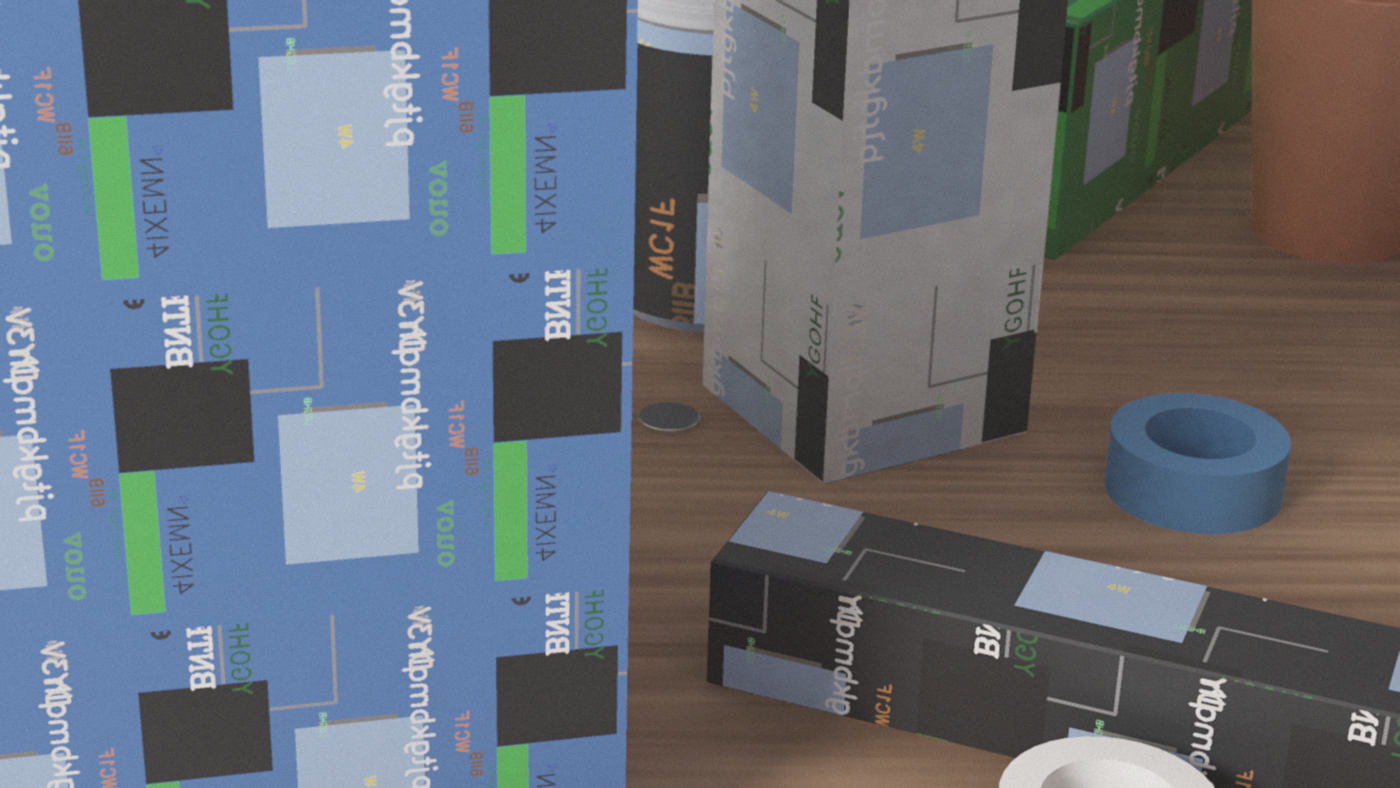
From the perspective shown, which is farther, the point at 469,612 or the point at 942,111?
the point at 942,111

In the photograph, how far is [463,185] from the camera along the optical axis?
49.2 centimetres

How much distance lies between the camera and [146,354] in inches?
19.40

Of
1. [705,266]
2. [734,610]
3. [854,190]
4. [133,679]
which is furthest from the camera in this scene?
[705,266]

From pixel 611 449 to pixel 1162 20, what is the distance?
46.2 centimetres

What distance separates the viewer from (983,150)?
2.367 feet

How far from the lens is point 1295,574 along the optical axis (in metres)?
0.705

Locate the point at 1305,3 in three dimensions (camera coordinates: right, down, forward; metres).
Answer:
(0.204, -0.132, 0.857)

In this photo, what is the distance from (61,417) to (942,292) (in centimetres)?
31.2

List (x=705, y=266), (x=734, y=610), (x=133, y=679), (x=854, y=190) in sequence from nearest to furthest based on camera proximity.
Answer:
(x=133, y=679)
(x=734, y=610)
(x=854, y=190)
(x=705, y=266)

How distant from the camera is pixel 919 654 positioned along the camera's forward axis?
0.619 m

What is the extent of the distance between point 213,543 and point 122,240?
6.9 centimetres

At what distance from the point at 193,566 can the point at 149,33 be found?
0.113 m

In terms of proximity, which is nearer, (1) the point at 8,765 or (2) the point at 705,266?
(1) the point at 8,765

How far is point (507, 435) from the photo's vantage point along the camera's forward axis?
1.701ft

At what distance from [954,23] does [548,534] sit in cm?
23.5

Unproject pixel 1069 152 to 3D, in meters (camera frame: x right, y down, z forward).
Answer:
(0.128, -0.083, 0.879)

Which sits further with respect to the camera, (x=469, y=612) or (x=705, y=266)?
(x=705, y=266)

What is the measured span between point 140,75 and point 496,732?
0.546 ft

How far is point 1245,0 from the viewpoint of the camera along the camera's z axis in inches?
39.08

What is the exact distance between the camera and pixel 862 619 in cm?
62.2

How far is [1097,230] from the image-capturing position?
921mm

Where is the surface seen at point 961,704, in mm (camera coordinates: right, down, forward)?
(64, 76, 621)
